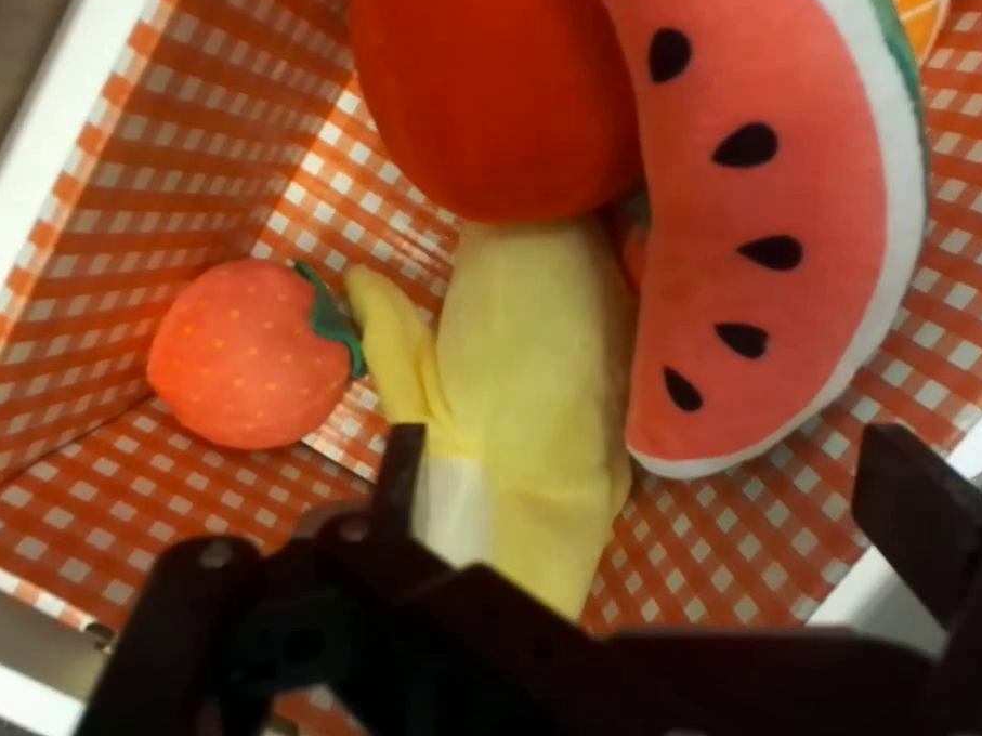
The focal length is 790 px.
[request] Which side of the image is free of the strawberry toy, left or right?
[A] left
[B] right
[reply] B
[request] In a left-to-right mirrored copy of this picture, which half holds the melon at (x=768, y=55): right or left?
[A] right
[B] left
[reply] B
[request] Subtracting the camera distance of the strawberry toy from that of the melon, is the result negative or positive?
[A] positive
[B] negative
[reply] B
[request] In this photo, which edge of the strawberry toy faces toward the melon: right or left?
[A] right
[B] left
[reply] A
